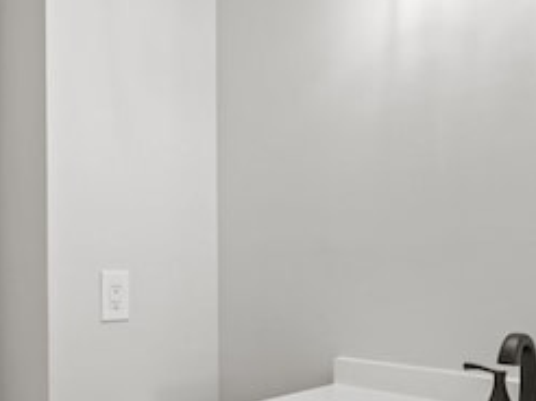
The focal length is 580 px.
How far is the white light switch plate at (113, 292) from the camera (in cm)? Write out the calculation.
Edges: (115, 269), (115, 322)
Actual span ~ 13.0 cm
Apparent span = 322 - 269 = 53 px
Distance from the camera = focal length * actual span / apparent span = 580 * 13.0 / 53 = 142.3 cm
